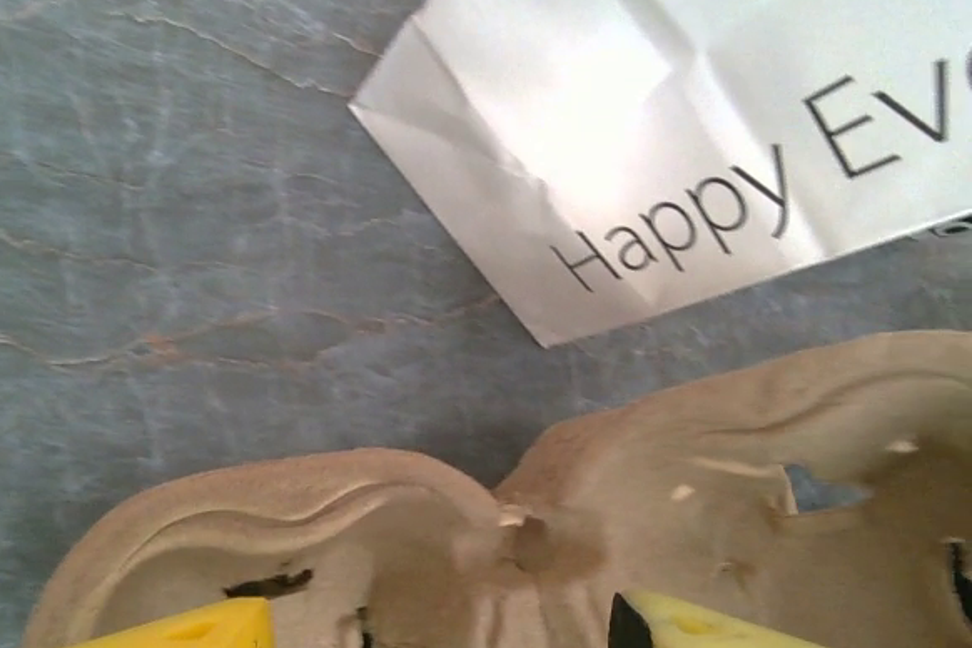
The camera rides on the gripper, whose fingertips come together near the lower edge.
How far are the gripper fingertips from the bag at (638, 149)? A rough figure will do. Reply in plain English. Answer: Measured at the fingertips, my distance to the bag at (638, 149) is 13 cm.
